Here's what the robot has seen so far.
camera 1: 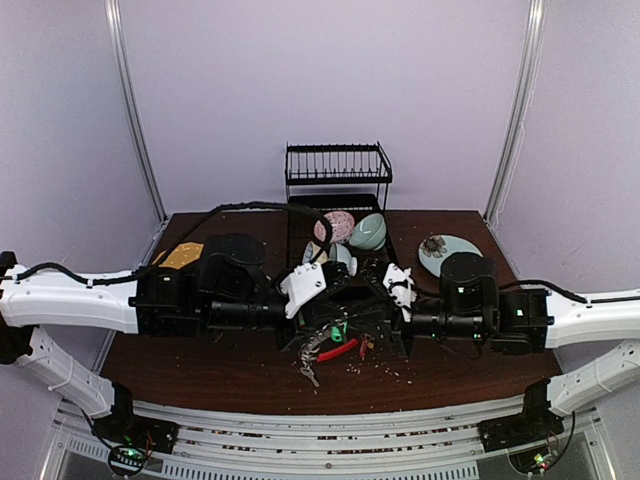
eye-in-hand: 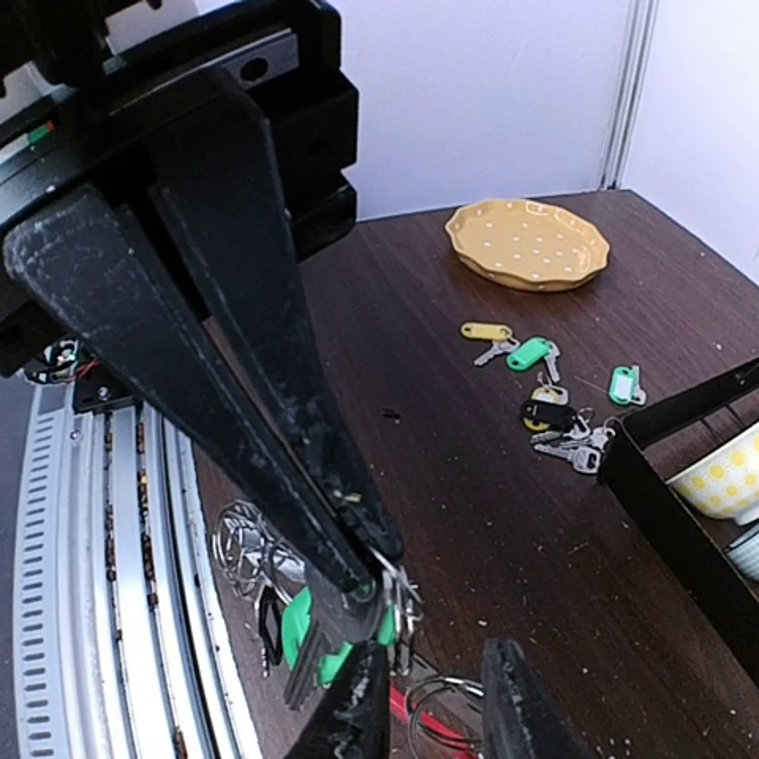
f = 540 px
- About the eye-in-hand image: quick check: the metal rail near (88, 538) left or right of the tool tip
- left
